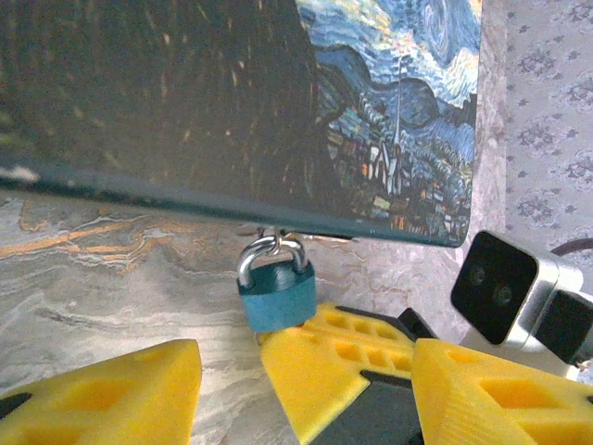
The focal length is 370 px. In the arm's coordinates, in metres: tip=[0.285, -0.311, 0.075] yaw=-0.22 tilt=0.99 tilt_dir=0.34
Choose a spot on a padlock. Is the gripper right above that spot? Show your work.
Padlock: pixel (276, 288)
Where the gripper would land: (175, 322)
Offset right in the picture ≈ 0.011 m
Offset up in the picture ≈ 0.015 m
Picture right, in the arm's axes = (cos(yaw), sin(yaw)) = (cos(-0.22), sin(-0.22)) = (0.976, -0.218)
Picture up, in the arm's axes = (-sin(yaw), cos(yaw)) = (0.218, 0.976)
Move = offset right × picture right + offset up × picture up = 0.011 × (0.976, -0.218) + 0.015 × (0.218, 0.976) = (0.014, 0.012) m
New position = tip + move = (0.285, -0.311) + (0.014, 0.012) = (0.299, -0.299) m
Length of the move = √(0.014² + 0.012²) = 0.018 m
Lined up (within 0.02 m)? 0.018 < 0.02, so yes
